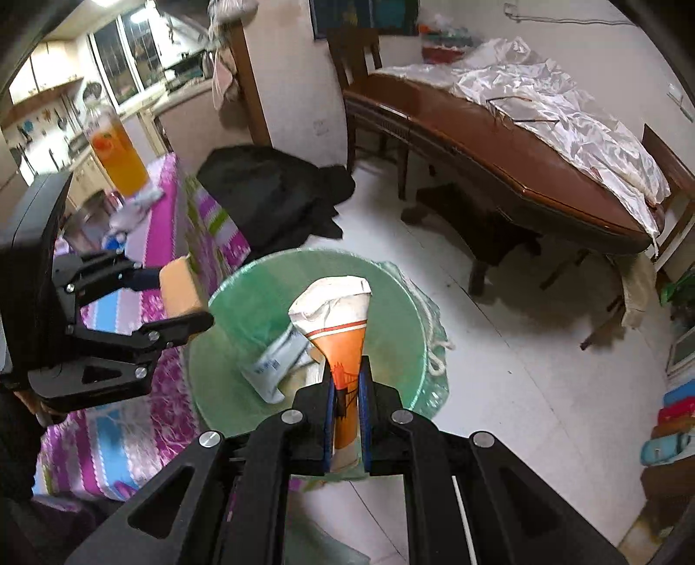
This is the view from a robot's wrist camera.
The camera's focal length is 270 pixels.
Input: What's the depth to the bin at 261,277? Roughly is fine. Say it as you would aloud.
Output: Twelve inches
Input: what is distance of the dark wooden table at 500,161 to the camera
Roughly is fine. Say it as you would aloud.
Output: Fifteen inches
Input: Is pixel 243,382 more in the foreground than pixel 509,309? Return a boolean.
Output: True
